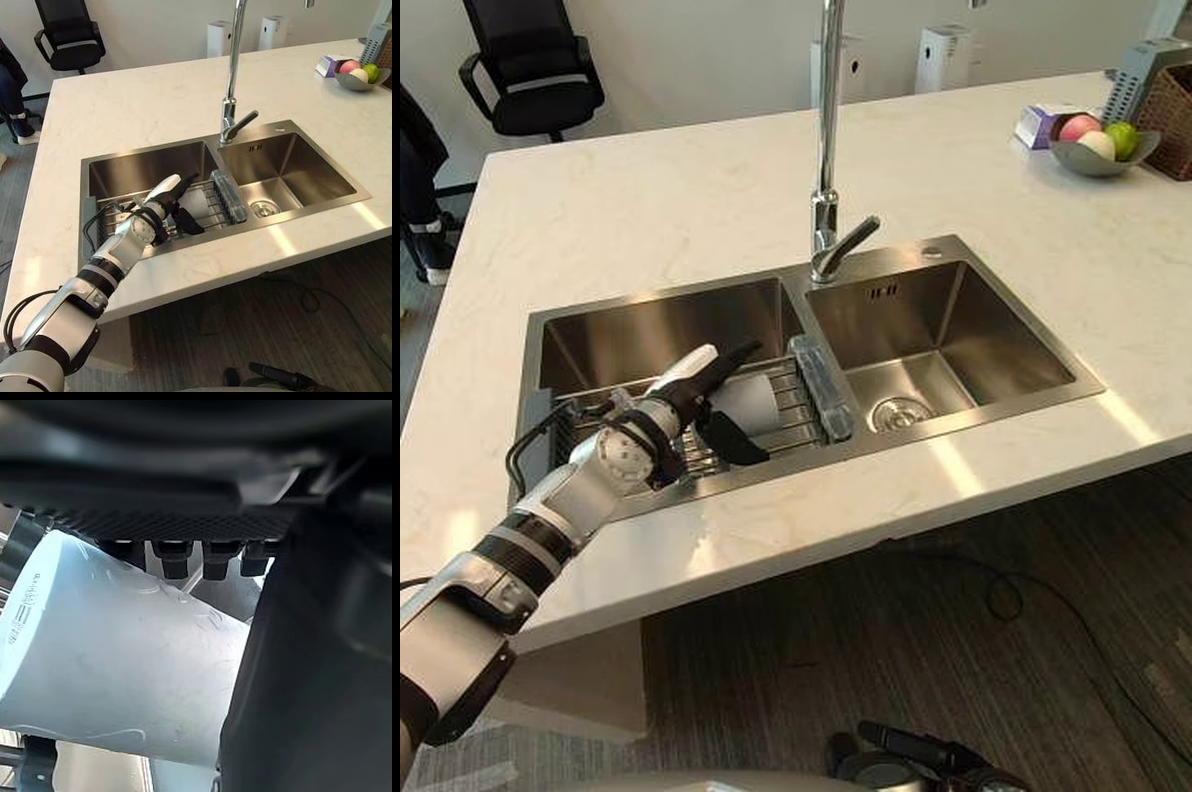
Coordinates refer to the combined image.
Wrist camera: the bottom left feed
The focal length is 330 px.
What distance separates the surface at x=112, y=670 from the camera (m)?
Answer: 0.086 metres
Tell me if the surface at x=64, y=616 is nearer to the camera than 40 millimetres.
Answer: no
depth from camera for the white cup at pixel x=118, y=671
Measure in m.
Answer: 0.087 metres
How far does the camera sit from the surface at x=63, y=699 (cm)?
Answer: 8.3 centimetres
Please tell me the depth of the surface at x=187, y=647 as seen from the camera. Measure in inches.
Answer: 3.9 inches
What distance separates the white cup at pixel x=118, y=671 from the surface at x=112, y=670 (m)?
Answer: 0.002 metres
